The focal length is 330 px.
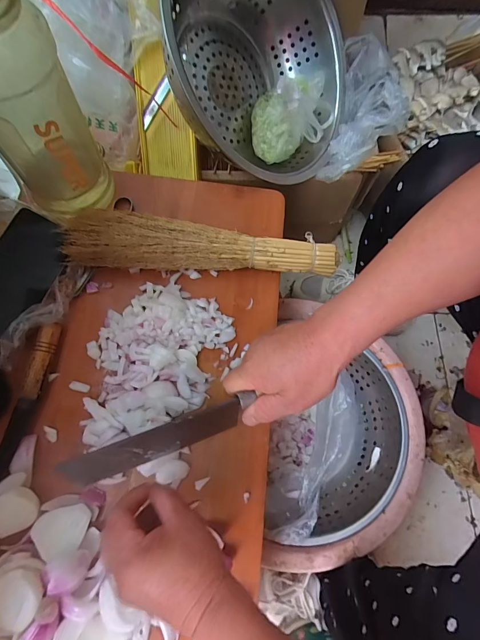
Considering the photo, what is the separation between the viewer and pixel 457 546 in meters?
0.586

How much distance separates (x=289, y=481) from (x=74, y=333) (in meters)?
0.382

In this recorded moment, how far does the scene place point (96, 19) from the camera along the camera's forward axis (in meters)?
0.486

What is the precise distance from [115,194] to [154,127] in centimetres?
15.2

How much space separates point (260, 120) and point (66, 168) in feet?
1.157

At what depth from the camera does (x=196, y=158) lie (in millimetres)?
567

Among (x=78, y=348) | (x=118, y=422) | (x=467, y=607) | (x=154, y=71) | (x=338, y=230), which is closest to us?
(x=467, y=607)

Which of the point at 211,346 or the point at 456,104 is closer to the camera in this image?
the point at 211,346

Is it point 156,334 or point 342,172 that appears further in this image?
point 342,172

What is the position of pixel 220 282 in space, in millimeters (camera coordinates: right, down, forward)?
(-27, -53, 461)

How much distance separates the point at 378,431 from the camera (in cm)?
56.6

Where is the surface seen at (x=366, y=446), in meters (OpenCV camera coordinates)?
(0.217, 0.218, 0.574)

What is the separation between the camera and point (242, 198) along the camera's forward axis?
20.05 inches

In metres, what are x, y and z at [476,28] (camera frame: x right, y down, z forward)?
(0.566, -0.695, 0.796)

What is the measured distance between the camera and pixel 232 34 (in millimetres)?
548

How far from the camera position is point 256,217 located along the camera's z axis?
20.31 inches

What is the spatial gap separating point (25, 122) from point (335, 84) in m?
0.486

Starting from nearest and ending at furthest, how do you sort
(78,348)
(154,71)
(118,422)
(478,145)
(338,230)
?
(478,145), (118,422), (78,348), (154,71), (338,230)

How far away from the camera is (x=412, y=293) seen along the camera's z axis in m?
0.261

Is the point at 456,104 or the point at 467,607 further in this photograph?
the point at 456,104

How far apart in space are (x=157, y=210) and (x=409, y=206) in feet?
1.116

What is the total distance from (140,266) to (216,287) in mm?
104

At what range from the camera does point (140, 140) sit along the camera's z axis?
56.5cm
